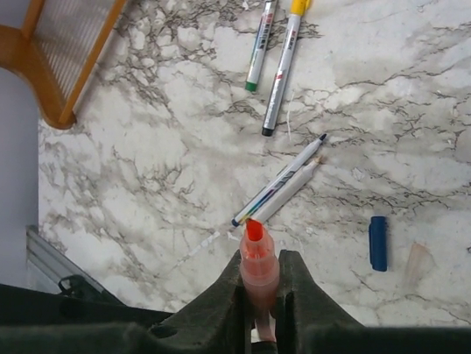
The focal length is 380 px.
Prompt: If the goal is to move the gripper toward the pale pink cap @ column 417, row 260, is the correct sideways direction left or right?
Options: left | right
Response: right

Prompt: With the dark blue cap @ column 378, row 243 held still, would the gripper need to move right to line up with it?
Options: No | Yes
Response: Yes

